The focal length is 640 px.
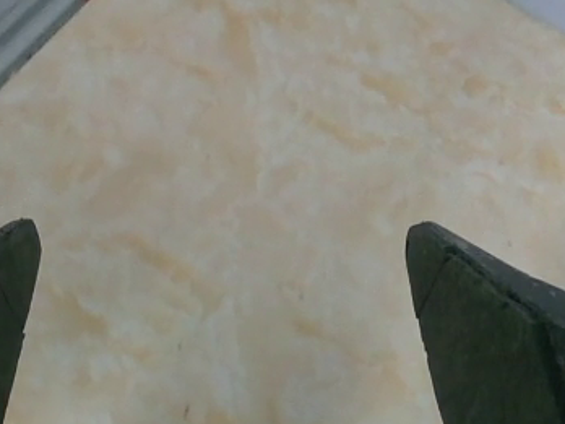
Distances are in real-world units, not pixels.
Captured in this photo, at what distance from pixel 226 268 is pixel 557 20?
0.33m

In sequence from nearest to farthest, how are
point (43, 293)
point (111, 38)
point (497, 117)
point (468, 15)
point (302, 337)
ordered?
1. point (43, 293)
2. point (302, 337)
3. point (111, 38)
4. point (497, 117)
5. point (468, 15)

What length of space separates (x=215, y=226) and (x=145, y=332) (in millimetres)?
75

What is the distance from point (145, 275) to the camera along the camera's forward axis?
367 mm

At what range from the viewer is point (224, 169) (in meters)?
0.40

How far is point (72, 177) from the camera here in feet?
1.24

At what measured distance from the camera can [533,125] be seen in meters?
0.46

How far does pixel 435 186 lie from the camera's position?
1.404ft

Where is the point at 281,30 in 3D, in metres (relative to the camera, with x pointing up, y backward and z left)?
(0.130, -0.448, 0.001)

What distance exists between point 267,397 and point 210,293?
0.07m

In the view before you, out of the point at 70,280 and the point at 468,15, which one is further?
the point at 468,15

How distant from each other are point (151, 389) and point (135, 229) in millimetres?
91

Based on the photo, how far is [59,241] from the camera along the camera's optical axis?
363 millimetres

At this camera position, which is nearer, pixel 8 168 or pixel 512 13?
pixel 8 168

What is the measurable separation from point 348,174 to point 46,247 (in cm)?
19.4

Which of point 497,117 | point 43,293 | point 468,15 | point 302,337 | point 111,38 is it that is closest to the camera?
point 43,293

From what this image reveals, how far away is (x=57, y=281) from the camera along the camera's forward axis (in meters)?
0.35

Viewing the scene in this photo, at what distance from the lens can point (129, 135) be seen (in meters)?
0.40

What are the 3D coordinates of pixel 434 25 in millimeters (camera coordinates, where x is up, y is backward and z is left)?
(140, -478, -113)

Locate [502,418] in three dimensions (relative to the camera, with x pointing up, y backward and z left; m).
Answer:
(-0.032, -0.105, -0.034)

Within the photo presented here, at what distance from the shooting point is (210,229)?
38.5 centimetres

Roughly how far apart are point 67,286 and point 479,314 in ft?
0.95

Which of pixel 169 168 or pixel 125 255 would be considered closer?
pixel 125 255
